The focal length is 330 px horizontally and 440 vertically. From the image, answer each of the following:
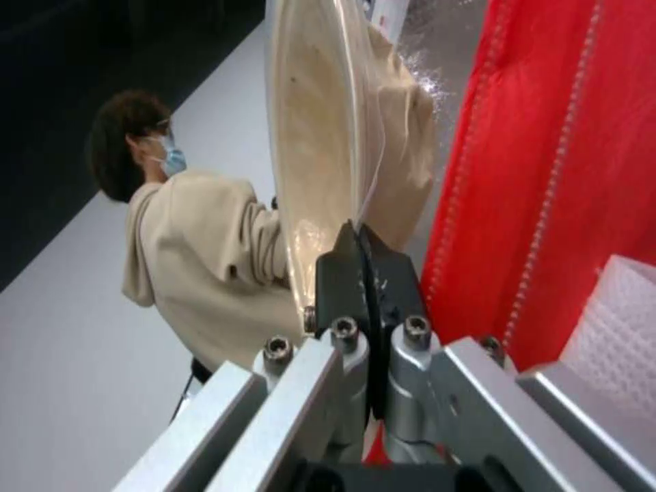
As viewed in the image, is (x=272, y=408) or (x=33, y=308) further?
(x=33, y=308)

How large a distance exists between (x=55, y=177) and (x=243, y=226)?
10.518 ft

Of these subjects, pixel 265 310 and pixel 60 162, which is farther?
pixel 60 162

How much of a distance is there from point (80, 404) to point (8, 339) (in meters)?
0.79

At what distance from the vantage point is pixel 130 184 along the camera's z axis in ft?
3.15

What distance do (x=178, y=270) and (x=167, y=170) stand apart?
32.1cm

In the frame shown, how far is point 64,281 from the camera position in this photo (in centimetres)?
287.4

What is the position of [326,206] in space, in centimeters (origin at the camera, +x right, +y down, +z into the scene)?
(-0.1, -1.7, 19.4)

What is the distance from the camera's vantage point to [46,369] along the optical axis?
256.2cm

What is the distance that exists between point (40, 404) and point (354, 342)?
3321 millimetres

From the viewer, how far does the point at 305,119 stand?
0.19 meters

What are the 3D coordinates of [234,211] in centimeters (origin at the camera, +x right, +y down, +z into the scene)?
(-21.7, -6.1, 77.7)

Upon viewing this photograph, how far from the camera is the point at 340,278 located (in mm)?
122

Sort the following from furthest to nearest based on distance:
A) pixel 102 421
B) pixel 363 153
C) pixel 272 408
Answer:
pixel 102 421 → pixel 363 153 → pixel 272 408

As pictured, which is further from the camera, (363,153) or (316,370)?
(363,153)

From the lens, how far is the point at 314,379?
3.16 inches

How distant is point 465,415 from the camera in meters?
0.08

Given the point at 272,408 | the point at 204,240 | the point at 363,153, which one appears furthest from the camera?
the point at 204,240

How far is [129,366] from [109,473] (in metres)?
0.58

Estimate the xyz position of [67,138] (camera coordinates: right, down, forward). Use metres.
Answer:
(-2.379, -0.737, 2.999)

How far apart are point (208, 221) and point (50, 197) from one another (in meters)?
3.19

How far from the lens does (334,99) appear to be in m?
0.18

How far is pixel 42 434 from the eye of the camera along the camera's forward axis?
2.38 meters
